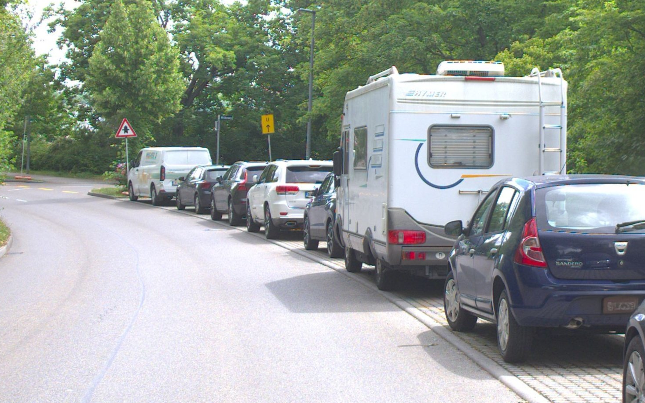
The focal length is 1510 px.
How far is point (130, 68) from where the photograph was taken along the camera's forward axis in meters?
58.0

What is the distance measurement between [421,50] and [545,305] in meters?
29.8

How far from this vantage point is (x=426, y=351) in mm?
13761

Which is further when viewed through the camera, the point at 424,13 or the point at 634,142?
the point at 424,13

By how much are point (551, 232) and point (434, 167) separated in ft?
20.4

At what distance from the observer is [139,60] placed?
57518 millimetres

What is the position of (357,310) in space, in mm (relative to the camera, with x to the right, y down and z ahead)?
(402, 1273, 17636)

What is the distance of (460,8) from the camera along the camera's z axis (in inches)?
1699

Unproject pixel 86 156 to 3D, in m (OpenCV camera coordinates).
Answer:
(-11.89, -2.24, 76.04)

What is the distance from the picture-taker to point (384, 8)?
43623 millimetres

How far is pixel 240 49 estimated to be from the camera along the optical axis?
249 ft

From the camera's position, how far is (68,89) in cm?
7641

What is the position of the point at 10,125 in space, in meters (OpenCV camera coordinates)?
(-6.94, -1.68, 33.64)

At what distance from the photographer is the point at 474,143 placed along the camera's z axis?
18226 mm

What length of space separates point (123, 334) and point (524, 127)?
230 inches

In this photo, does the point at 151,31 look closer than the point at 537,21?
No

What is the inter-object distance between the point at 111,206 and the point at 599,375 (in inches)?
1594

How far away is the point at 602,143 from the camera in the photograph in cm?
2716

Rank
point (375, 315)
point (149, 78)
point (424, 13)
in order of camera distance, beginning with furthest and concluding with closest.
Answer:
point (149, 78)
point (424, 13)
point (375, 315)

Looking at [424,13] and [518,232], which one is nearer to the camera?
[518,232]

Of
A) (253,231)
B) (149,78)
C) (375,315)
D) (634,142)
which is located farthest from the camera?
(149,78)

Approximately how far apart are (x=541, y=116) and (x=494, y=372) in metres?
6.62

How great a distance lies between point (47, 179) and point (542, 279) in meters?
62.0
